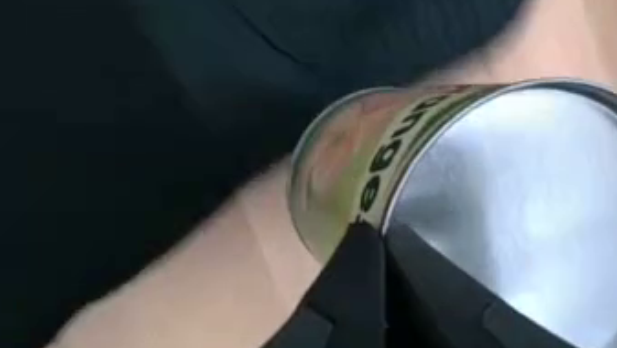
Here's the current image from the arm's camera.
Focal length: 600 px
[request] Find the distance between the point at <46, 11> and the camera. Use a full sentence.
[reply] The distance from the camera to the point at <46, 11> is 7.3 in.
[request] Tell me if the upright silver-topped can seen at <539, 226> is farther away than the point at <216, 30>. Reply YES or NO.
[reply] NO
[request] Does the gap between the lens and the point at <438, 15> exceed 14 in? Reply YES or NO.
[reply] NO
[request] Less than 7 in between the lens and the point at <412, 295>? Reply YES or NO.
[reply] YES
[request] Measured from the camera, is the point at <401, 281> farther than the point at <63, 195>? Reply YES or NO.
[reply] NO
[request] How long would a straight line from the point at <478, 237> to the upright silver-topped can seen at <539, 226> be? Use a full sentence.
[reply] distance from the point at <478, 237> to the upright silver-topped can seen at <539, 226> is roughly 0.6 in
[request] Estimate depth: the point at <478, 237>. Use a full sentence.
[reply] In this image, the depth of the point at <478, 237> is roughly 5.2 in.
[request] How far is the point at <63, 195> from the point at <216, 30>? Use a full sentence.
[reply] The distance of the point at <63, 195> from the point at <216, 30> is about 3.1 in.
